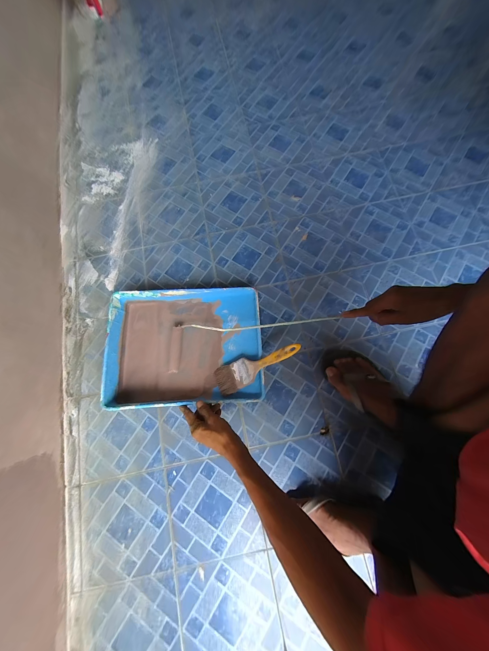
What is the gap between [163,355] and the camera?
565 mm

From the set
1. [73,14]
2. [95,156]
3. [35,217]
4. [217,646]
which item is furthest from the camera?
[73,14]

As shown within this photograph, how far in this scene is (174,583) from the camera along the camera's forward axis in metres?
0.460

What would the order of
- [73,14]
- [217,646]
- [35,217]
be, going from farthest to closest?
[73,14] > [35,217] > [217,646]

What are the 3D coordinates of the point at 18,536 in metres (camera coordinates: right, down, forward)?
(-0.429, 0.403, 0.410)

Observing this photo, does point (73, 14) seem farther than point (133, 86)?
Yes

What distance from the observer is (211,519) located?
485 millimetres

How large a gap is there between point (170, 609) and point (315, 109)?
4.800 ft

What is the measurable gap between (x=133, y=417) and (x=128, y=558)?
0.286m

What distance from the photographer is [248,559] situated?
1.564ft

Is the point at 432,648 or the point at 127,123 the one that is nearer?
the point at 432,648

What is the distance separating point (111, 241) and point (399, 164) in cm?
97.0

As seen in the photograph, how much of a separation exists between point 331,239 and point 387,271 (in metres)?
0.184

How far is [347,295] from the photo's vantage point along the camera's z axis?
2.004ft

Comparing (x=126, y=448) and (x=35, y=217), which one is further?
(x=35, y=217)

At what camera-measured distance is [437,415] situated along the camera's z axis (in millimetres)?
343

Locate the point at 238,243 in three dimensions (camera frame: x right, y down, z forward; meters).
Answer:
(-0.017, -0.245, 0.657)

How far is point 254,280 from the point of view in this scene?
62.3cm

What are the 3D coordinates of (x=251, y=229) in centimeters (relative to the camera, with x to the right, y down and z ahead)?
(2.2, -29.2, 66.8)

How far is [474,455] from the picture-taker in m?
0.248

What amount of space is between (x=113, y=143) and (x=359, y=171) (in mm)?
840

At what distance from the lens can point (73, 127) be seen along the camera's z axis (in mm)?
796

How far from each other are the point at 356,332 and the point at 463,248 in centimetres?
43.6
